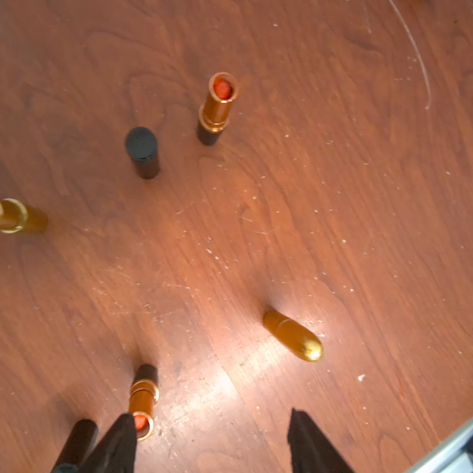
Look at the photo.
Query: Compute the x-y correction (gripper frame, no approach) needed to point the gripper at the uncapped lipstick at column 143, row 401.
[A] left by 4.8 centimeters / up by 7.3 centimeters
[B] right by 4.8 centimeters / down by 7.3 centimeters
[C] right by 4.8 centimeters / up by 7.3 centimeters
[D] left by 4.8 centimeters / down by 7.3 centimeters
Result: [D]
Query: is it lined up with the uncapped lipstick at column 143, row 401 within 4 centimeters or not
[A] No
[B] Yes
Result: [A]
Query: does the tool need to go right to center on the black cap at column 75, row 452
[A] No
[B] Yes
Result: [A]
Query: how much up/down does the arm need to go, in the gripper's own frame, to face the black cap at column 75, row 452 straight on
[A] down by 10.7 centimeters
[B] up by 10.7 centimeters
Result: [A]
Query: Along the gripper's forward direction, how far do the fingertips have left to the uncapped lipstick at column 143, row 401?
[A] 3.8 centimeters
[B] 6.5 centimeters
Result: [B]
